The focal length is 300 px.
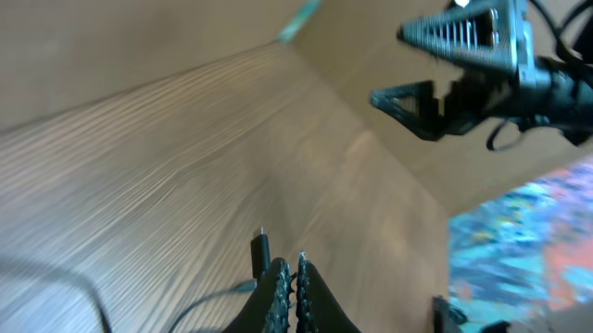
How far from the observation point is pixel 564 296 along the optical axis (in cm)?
101.2

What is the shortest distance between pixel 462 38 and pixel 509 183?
34.63 inches

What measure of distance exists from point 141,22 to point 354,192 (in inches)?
21.45

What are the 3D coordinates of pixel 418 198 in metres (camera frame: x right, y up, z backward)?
(0.379, -0.100, -0.943)

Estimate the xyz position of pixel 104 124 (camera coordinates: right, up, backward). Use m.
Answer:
(-0.275, 0.060, -0.425)

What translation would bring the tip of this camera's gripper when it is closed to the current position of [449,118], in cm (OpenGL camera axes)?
(14.8, 8.0, -19.3)

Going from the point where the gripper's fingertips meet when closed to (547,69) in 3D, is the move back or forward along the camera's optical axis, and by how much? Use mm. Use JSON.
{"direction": "forward", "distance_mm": 149}

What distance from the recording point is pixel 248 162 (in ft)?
1.853

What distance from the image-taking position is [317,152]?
72.6 cm

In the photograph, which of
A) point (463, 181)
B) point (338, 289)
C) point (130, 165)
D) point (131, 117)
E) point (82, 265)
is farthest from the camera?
point (463, 181)

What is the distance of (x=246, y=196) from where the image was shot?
0.518 meters

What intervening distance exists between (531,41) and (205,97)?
509 mm

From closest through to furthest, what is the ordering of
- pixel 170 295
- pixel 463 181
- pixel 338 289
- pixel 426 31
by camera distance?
pixel 426 31
pixel 170 295
pixel 338 289
pixel 463 181

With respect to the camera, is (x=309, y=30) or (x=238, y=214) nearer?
(x=238, y=214)

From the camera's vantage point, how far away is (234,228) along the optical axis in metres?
0.469

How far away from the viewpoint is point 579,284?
0.971 meters

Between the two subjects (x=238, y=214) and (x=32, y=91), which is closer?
(x=32, y=91)

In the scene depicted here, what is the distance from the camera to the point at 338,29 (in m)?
0.892

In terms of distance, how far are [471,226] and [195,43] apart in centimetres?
103.5

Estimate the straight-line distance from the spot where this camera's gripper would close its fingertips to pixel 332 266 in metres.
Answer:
0.489

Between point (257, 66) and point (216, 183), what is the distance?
1.288 ft

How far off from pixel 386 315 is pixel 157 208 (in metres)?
0.461

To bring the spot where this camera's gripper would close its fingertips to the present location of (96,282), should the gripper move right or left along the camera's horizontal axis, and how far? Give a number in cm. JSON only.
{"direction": "left", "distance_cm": 21.7}

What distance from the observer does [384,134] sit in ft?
3.242

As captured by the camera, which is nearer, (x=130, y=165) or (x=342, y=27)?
(x=130, y=165)

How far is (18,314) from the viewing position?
0.905 feet

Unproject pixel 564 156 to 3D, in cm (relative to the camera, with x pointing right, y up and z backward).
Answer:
(73.9, 2.7, -82.4)
